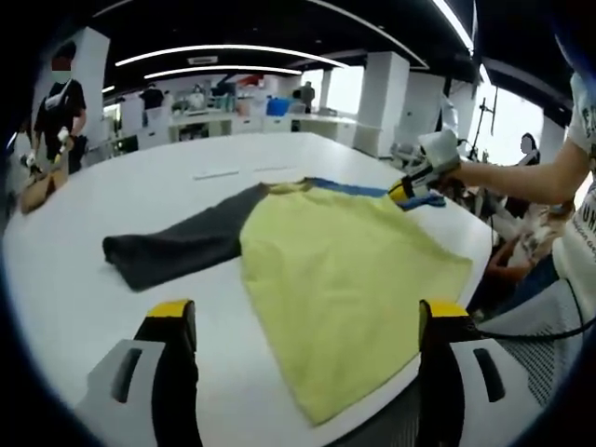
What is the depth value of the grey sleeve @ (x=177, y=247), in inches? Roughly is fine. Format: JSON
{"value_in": 10}
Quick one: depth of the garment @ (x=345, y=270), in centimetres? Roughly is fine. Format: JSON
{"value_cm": 27}
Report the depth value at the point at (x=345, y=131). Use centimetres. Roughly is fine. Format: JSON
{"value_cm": 284}
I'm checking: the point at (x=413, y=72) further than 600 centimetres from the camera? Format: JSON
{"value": false}
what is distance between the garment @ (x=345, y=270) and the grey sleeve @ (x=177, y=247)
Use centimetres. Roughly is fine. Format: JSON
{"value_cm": 25}
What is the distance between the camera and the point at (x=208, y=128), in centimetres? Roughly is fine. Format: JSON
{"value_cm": 395}
